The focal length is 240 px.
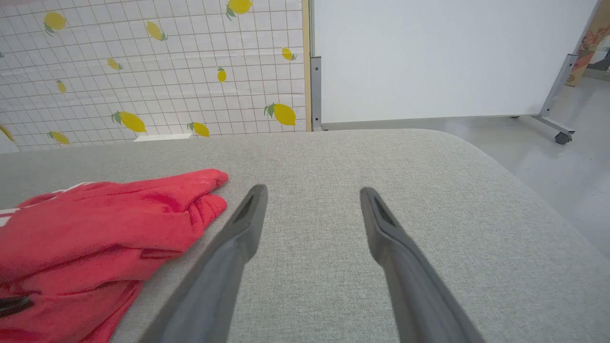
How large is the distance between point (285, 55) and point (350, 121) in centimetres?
46.8

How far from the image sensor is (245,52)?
2.534 ft

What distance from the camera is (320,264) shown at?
7.92 inches

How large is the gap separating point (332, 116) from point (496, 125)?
0.84 meters

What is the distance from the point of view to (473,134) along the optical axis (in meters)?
1.11

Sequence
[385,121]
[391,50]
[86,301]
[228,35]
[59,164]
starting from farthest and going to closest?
[385,121], [391,50], [228,35], [59,164], [86,301]

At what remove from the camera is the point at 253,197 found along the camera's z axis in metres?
0.10

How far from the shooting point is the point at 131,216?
0.18 m

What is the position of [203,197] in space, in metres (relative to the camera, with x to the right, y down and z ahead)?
(-0.107, 0.028, 0.247)

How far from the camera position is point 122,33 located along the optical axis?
0.72m

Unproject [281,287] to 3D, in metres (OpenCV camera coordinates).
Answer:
(-0.019, 0.092, 0.185)

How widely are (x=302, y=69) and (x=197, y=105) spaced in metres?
0.41

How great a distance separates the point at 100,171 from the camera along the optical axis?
0.33m

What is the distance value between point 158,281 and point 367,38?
3.370 feet

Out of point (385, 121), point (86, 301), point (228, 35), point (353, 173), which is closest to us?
point (86, 301)

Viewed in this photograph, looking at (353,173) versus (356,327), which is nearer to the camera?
(356,327)

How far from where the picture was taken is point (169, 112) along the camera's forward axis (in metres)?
0.88

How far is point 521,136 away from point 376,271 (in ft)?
4.29

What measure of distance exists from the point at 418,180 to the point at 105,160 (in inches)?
17.98

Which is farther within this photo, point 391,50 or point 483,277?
point 391,50

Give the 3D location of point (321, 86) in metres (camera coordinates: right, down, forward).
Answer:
(0.073, -0.370, 1.028)

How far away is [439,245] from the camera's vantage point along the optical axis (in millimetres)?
218

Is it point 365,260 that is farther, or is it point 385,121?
point 385,121
